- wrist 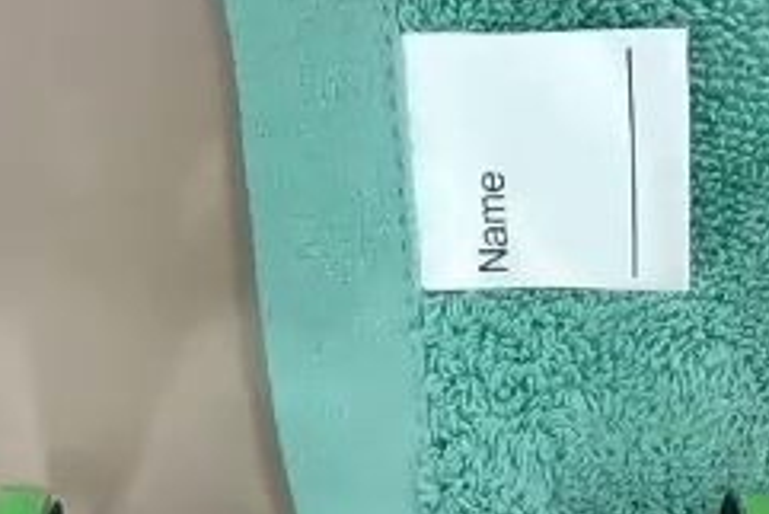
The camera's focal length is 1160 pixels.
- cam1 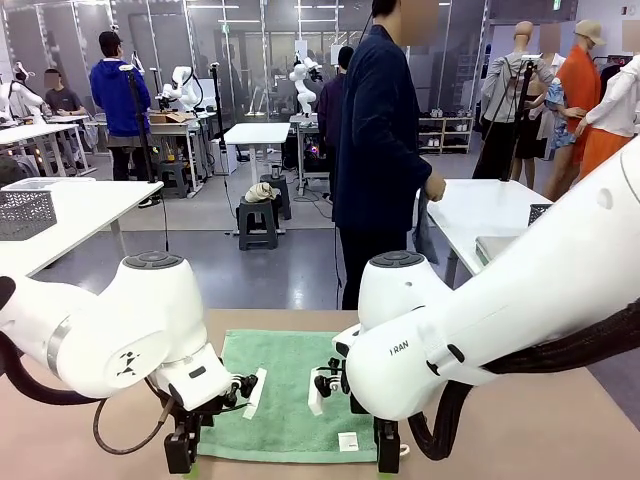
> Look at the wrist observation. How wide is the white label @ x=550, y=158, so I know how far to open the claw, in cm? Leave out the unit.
3.2
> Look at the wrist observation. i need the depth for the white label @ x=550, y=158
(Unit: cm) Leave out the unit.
13.0
